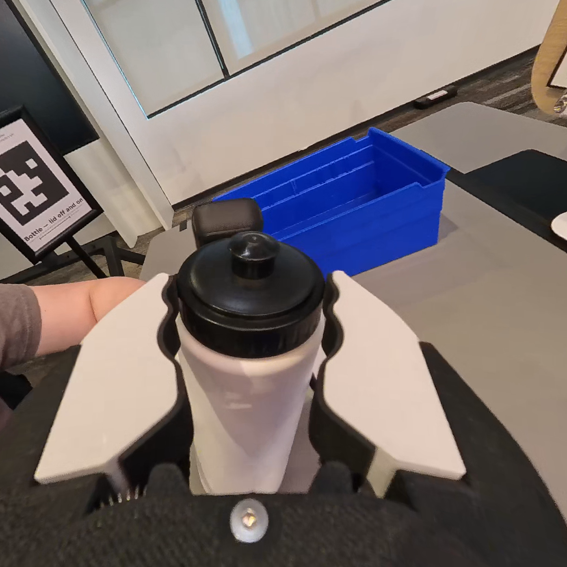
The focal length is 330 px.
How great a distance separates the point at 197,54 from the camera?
7.997ft

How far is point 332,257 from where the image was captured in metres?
0.416

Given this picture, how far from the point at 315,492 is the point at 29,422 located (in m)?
0.060

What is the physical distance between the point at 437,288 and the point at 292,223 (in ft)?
0.921

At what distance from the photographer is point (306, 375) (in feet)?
0.481

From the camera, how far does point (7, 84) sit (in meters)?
1.109

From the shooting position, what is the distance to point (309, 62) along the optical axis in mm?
2577

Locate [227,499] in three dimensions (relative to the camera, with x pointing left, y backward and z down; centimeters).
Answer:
(0.9, -5.1, 3.5)

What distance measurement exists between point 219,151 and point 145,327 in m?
2.977

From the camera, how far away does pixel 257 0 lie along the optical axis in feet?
7.707

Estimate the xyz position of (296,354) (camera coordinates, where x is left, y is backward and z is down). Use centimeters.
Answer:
(-0.4, -13.2, 2.9)

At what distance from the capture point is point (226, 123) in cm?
268.8

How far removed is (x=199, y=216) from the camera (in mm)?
199

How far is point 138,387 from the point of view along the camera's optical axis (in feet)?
0.242

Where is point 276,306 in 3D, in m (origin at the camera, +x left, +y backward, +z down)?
(0.003, -0.121, 0.009)

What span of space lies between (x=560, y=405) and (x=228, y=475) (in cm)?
25.5

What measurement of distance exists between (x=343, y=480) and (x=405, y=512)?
0.035ft
